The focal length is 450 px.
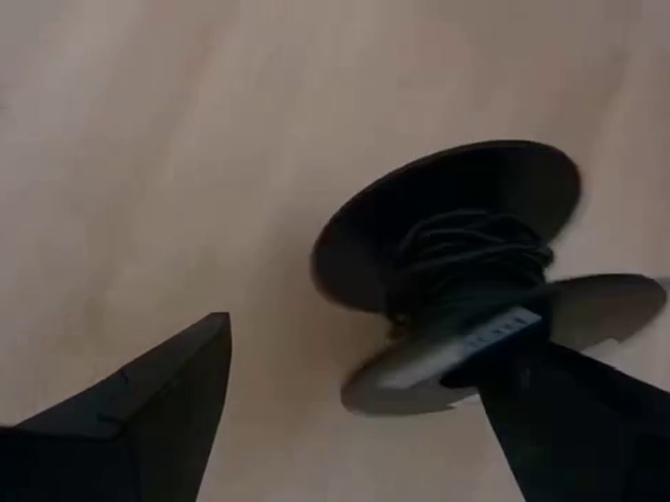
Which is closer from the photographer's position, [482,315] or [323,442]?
[482,315]

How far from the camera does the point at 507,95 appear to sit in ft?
0.51

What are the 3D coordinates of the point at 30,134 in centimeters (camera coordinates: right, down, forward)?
(-9.0, -3.4, 12.7)

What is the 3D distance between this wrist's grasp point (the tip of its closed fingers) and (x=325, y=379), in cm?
3.4

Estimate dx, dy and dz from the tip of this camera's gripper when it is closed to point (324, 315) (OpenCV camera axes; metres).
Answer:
(-0.007, 0.000, 0.028)

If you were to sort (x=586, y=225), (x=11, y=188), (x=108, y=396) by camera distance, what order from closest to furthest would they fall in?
(x=108, y=396) → (x=11, y=188) → (x=586, y=225)

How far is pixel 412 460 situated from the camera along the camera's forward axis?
139 mm

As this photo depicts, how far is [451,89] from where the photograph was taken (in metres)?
0.15

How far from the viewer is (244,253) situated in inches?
5.34

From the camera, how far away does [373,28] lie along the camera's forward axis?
0.487 feet

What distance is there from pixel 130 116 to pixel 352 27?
2.99 inches

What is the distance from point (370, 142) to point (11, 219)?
10.9cm

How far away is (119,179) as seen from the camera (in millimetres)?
131

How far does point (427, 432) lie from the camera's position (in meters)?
0.14

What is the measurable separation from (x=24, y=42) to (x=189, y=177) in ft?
0.21

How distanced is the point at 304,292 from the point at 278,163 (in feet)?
0.13

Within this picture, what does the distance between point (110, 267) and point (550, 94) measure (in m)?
0.15

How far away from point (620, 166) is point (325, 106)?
0.340ft

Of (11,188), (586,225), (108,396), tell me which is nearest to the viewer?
(108,396)

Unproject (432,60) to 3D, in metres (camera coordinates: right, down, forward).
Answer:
(0.032, -0.063, 0.151)

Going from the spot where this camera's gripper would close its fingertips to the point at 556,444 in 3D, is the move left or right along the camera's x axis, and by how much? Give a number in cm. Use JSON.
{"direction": "right", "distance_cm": 3.3}

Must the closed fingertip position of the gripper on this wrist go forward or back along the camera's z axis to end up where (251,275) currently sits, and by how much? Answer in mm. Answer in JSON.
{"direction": "forward", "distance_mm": 26}

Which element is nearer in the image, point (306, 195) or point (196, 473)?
point (196, 473)

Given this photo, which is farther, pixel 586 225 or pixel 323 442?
pixel 586 225

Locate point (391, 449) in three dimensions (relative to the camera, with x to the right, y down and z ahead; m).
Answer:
(0.017, 0.061, 0.138)

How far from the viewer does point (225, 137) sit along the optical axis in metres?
0.14

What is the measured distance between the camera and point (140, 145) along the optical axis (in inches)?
5.22
